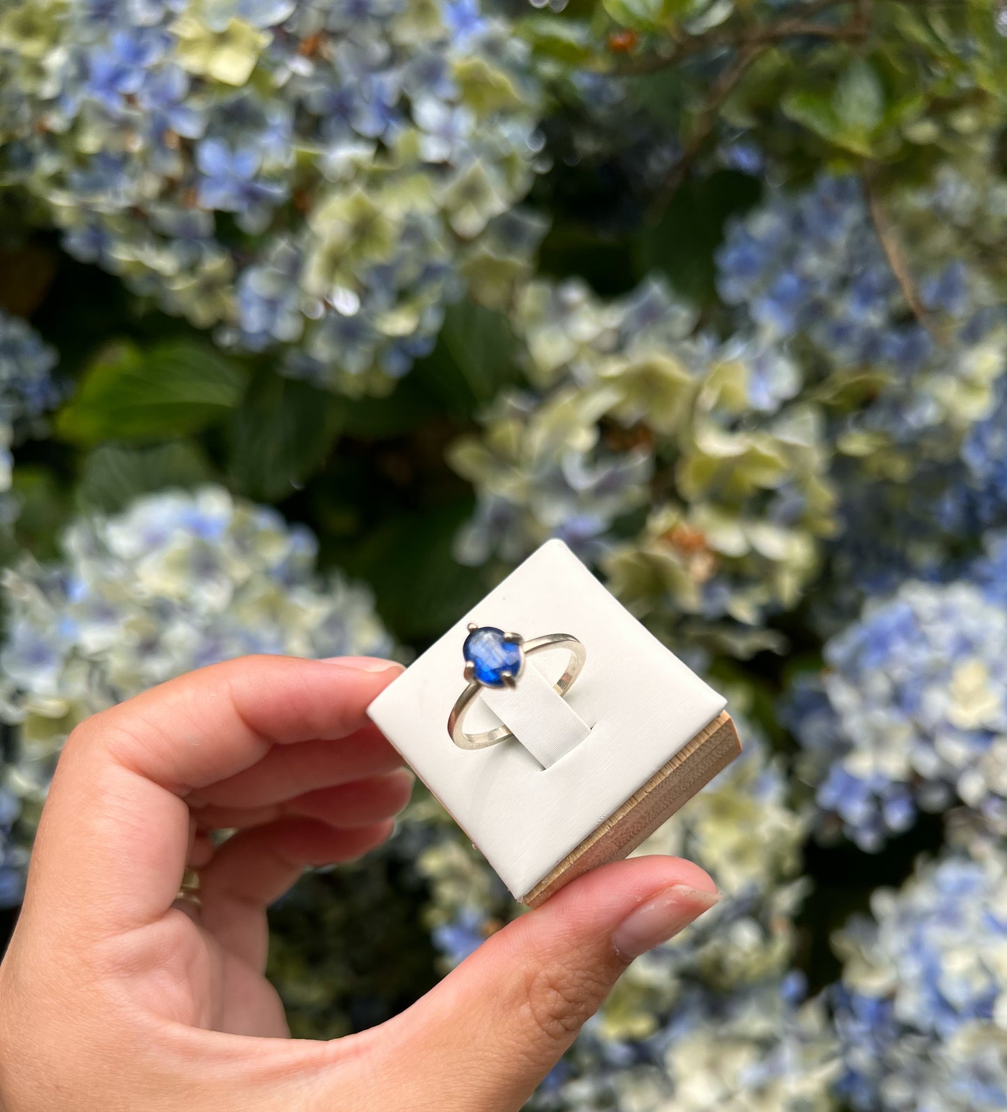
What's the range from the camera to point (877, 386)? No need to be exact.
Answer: 0.32 m.
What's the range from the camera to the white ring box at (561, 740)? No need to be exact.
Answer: 0.22 m.
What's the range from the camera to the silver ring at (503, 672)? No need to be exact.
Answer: 0.21 m.
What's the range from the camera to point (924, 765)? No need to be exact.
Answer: 0.30 m.
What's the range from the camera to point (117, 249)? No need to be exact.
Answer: 0.30 m.
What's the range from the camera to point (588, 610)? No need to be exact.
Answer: 0.23 m.
